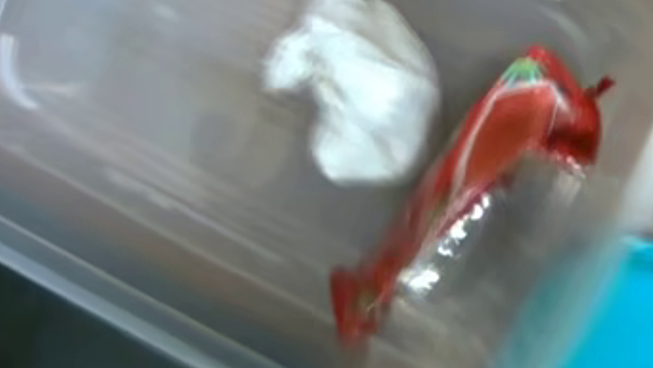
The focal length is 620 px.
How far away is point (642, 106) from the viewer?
0.830 feet

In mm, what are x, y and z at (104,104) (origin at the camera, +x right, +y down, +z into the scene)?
(-108, -39, 332)

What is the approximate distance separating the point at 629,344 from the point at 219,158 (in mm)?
210

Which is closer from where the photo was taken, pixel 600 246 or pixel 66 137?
pixel 600 246

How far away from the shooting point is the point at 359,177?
0.848 feet

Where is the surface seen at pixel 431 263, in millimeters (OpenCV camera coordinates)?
(49, 36, 282)

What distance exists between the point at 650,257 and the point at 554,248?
4.1 cm

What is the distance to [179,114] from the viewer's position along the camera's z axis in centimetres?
31.9

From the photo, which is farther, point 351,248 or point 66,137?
point 66,137

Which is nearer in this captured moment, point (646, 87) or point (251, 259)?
point (646, 87)

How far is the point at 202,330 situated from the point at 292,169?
94mm

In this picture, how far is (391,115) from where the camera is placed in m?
0.235

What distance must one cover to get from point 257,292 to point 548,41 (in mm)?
181

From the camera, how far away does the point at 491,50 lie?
0.267m

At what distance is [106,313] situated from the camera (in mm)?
341

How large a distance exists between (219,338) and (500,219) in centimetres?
15.2

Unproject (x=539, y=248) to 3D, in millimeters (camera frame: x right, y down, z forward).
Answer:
(94, 29, 266)

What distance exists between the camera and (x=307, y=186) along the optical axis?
30.1cm

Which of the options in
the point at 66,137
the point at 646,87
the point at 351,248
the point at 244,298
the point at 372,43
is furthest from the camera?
the point at 66,137

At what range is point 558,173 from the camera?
260 millimetres

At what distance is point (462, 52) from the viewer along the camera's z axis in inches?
10.66

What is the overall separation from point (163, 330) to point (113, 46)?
14.3cm

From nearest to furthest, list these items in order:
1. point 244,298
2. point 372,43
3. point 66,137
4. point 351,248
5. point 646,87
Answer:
point 372,43
point 646,87
point 351,248
point 244,298
point 66,137
